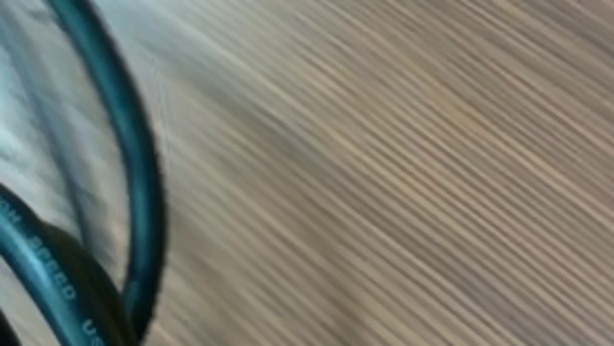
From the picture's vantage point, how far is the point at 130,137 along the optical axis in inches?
6.75

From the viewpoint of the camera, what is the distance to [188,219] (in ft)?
0.565

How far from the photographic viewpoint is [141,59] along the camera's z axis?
0.176m

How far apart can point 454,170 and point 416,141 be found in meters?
0.010

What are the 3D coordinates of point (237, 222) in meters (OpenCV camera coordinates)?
(-0.017, 0.011, 0.172)

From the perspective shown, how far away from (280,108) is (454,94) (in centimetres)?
3.9

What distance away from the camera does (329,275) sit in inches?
6.73

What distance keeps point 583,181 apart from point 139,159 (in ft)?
0.323

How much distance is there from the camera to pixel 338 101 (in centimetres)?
17.5

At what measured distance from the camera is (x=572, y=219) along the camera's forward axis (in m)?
0.173

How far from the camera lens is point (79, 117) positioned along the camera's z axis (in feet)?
0.572

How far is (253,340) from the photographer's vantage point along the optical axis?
169 millimetres

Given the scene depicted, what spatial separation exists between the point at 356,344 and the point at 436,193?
3.9 centimetres

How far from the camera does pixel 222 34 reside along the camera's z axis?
0.580ft

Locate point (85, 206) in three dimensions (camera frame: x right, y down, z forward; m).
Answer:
(-0.054, 0.008, 0.172)

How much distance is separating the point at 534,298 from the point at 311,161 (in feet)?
0.182

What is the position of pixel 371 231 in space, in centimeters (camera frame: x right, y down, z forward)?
(1.4, 1.3, 17.2)

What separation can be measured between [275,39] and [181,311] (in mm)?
69
